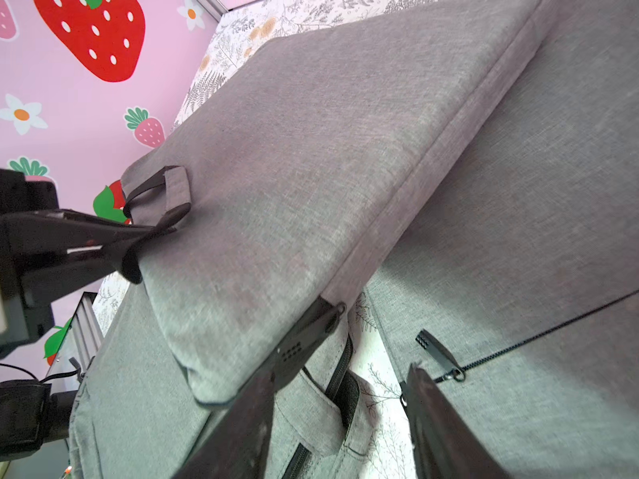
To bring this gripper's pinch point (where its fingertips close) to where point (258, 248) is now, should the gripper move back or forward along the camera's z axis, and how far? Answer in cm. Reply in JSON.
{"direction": "forward", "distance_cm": 3.4}

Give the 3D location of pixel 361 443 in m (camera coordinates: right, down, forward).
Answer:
(0.032, 0.144, 0.204)

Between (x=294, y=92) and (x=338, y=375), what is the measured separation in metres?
0.214

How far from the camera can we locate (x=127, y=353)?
0.347m

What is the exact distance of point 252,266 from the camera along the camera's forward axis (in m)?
0.127

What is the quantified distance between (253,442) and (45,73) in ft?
2.531

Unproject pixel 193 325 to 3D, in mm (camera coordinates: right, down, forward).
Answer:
(-57, 37, 128)

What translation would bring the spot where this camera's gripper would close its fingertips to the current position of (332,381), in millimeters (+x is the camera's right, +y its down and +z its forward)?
(4, 58, 124)

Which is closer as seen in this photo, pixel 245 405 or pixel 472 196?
pixel 245 405

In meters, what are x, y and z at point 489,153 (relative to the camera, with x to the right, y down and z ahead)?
(0.118, -0.055, 0.177)

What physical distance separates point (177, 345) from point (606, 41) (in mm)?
288

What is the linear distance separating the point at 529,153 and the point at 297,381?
227 millimetres

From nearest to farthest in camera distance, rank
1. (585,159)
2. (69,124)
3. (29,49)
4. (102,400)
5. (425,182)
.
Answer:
(425,182)
(585,159)
(102,400)
(29,49)
(69,124)

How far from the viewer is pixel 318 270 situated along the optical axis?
0.110 meters

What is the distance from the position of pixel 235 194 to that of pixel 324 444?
18.9cm

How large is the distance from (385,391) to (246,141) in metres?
0.214

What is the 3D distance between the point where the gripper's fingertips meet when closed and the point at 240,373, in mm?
39

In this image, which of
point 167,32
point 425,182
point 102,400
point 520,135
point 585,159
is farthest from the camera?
point 167,32

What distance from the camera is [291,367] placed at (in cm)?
11.1

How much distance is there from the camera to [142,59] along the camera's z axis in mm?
636

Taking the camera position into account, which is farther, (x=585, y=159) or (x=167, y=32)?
(x=167, y=32)

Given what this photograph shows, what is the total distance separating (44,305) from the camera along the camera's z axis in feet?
0.537

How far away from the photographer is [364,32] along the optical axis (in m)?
0.198

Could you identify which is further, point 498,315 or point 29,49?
point 29,49

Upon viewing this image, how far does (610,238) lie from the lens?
0.430 feet

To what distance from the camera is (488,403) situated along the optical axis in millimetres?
150

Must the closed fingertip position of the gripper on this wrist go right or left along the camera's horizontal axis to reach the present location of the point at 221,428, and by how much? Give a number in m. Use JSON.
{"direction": "left", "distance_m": 0.032}
